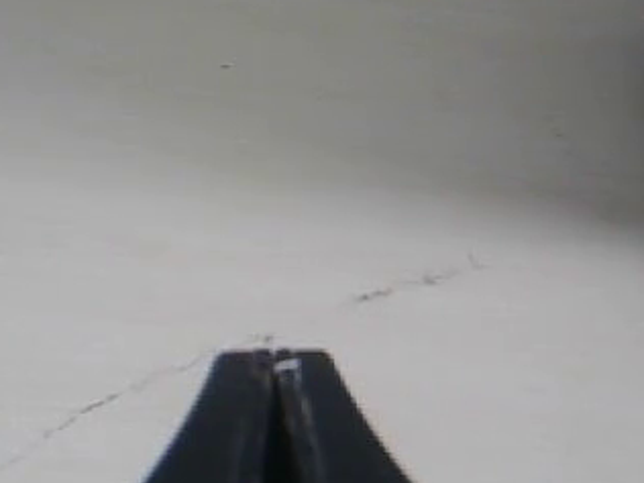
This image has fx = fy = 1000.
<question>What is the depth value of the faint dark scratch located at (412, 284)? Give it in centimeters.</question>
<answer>39.1 centimeters</answer>
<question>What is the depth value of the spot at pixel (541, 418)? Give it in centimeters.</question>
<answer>34.5 centimeters</answer>
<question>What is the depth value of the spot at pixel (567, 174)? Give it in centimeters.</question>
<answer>45.5 centimeters</answer>
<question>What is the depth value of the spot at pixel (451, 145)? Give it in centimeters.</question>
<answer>46.7 centimeters</answer>
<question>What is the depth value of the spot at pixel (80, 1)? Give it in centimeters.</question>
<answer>55.9 centimeters</answer>
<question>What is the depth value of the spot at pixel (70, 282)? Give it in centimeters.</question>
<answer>37.9 centimeters</answer>
